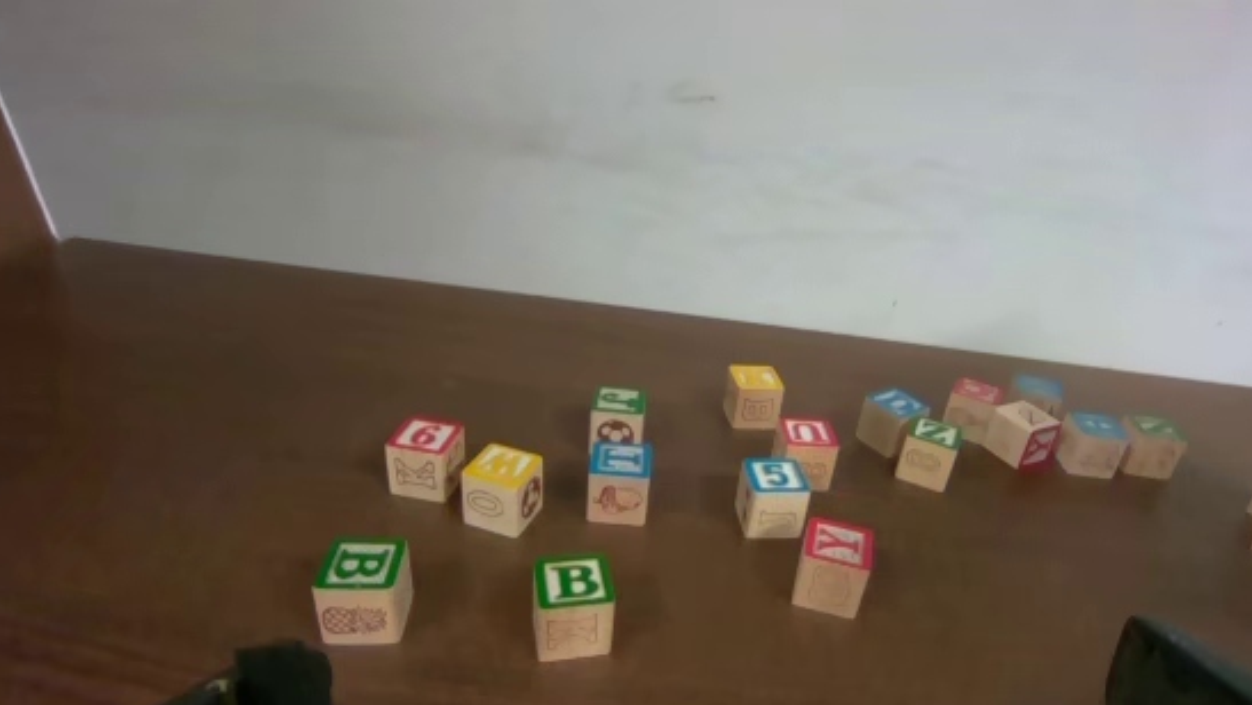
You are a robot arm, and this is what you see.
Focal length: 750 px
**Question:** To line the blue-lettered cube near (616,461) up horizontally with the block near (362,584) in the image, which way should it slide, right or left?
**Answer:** left

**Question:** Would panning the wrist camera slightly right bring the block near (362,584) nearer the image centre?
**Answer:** no

